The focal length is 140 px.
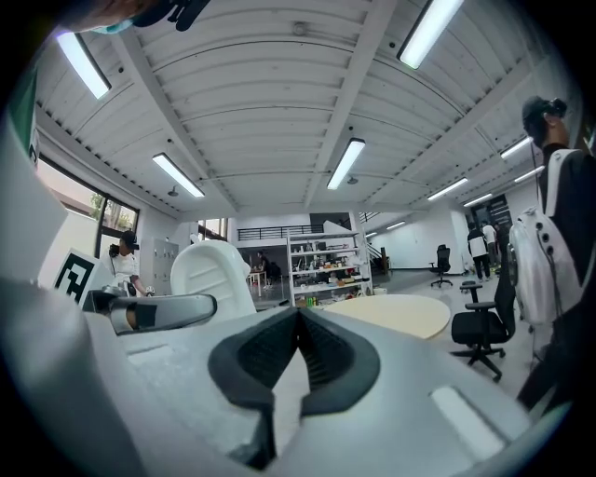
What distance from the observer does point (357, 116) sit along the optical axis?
137.1 centimetres

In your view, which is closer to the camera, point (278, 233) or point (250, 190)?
point (250, 190)

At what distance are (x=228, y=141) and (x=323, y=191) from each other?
2.386 metres

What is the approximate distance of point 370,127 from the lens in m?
1.517

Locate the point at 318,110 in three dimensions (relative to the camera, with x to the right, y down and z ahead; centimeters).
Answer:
(23.0, -151.2, 130.5)

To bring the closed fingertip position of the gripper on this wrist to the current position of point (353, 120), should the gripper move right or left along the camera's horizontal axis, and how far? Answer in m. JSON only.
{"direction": "right", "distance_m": 0.707}

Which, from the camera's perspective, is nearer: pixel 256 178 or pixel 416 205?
pixel 256 178

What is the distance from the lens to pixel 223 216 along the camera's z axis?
356.1 centimetres

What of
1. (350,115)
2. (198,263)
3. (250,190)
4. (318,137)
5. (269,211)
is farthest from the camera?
(269,211)

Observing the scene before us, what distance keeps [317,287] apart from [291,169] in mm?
2549

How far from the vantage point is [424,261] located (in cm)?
446.3

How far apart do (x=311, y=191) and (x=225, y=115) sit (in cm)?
213.2

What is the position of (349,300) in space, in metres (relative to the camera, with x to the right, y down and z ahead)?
(0.533, 0.661, 1.368)

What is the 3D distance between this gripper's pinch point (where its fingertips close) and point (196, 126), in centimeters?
222.2

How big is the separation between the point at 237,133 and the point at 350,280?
355.5 cm

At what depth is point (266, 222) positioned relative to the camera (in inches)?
213.55

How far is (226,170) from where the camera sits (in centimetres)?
221.0

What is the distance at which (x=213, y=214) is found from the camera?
3522 mm

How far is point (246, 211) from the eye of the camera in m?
3.651

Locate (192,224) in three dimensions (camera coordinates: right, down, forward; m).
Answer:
(-3.744, -0.464, 4.185)

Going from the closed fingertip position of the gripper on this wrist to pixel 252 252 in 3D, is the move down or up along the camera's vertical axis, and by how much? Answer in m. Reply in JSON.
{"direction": "down", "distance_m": 0.549}

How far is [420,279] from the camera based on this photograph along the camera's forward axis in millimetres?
3842

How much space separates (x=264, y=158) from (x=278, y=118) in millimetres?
768

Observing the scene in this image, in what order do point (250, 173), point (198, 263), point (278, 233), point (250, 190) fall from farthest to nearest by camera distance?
point (278, 233) → point (250, 190) → point (250, 173) → point (198, 263)

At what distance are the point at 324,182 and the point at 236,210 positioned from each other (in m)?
2.342

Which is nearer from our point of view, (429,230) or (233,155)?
(233,155)

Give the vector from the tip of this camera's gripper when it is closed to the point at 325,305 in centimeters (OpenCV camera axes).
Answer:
(59.2, 145.5, 284.5)
